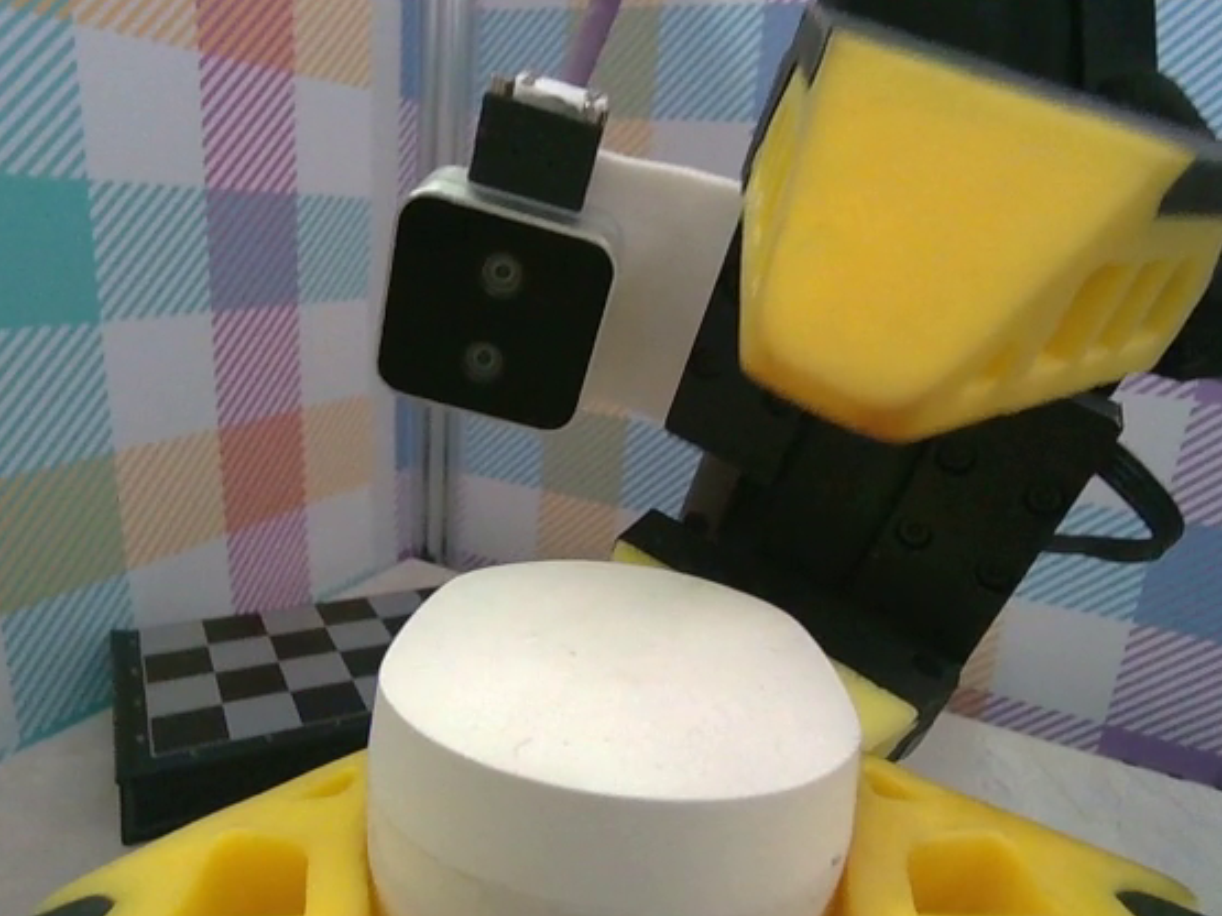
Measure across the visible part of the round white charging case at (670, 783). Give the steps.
Real size ~ 3.5 cm
Endpoints: (368, 783), (855, 783)
Size in the image = 855 - 368 = 487 px
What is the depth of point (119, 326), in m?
0.572
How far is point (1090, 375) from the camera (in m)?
0.088
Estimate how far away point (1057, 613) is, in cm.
68.5
